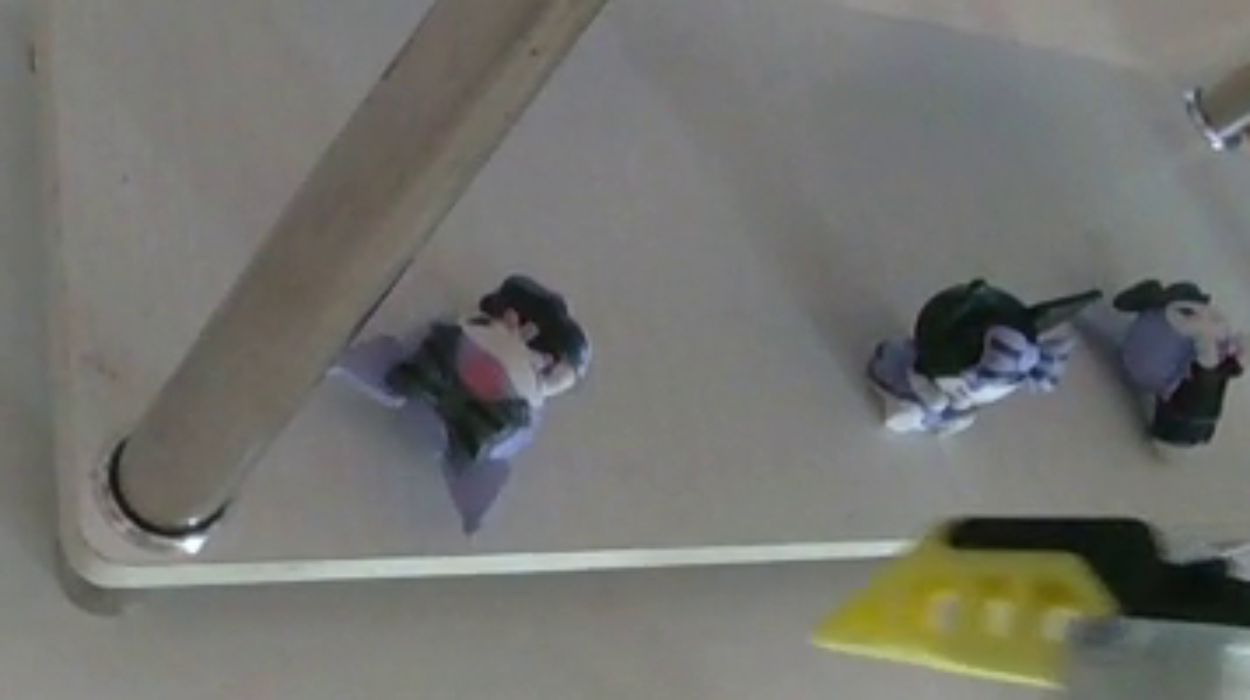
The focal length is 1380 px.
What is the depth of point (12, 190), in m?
0.388
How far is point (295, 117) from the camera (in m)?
0.362
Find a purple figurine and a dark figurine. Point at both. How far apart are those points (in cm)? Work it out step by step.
Purple figurine: pixel (1181, 344), depth ≈ 44.7 cm
Dark figurine: pixel (481, 372), depth ≈ 31.3 cm
Difference in the image plane ≈ 22.9 cm
Depth difference = 44.7 - 31.3 = 13.4 cm
Distance = √(difference in the image plane² + depth difference²) = √(22.9² + 13.4²) = 26.5 cm
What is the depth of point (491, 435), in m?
0.308
